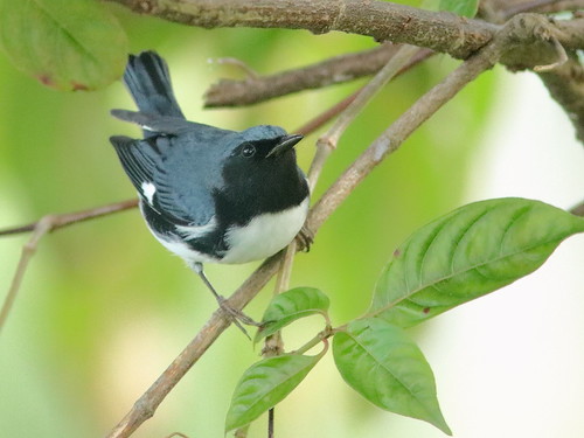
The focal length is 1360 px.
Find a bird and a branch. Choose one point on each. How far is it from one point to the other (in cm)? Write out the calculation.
Bird: at (208, 179), depth ≈ 59.3 cm
Branch: at (305, 76), depth ≈ 58.8 cm
Gap across the image ≈ 6.1 cm
Depth gap = 59.3 - 58.8 = 0.5 cm
Distance = √(gap across the image² + depth gap²) = √(6.1² + 0.5²) = 6.1 cm
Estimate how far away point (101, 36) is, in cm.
43.2
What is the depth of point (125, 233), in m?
0.563
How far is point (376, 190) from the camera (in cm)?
55.2
